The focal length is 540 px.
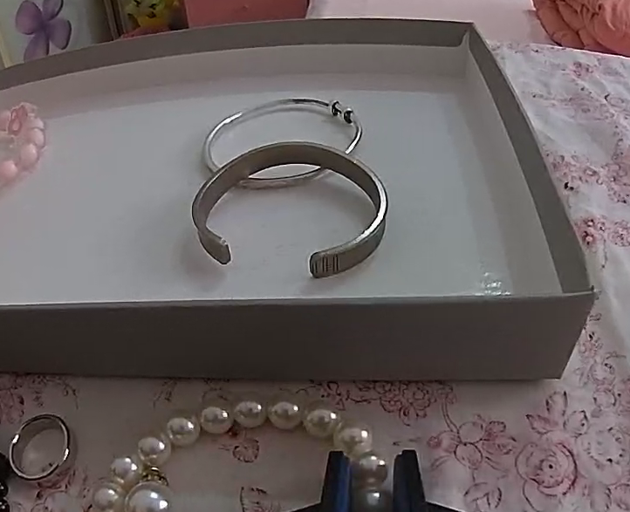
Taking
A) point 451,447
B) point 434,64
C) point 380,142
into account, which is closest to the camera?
point 451,447

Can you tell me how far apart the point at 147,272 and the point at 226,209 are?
0.039m

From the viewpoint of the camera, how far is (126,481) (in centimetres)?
12.2

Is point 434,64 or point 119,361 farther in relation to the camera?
point 434,64

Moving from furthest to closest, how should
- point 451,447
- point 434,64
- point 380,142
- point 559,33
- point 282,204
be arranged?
point 559,33
point 434,64
point 380,142
point 282,204
point 451,447

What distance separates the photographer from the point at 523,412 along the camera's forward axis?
0.129 metres

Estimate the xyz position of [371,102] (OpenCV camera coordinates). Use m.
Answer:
(0.026, -0.076, 0.256)

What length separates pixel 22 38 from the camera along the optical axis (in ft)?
4.669

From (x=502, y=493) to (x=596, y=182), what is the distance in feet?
0.477

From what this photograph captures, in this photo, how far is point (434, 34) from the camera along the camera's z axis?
265 millimetres

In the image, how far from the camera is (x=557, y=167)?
0.692ft

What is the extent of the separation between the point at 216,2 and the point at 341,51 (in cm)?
167.1

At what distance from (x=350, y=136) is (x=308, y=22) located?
86mm

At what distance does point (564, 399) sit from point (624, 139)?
160mm

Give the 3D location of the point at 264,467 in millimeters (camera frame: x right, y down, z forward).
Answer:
(-13, 51, 125)

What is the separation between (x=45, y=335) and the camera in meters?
0.132

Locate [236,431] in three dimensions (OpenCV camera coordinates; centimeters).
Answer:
(-2.1, 4.4, 13.3)

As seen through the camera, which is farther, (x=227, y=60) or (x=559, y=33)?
(x=559, y=33)

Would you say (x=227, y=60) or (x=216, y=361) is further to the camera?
(x=227, y=60)

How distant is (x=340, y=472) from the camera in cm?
10.5

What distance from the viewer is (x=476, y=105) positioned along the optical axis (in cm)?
23.7

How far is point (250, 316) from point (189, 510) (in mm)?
50

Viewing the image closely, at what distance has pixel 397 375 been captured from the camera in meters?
0.135
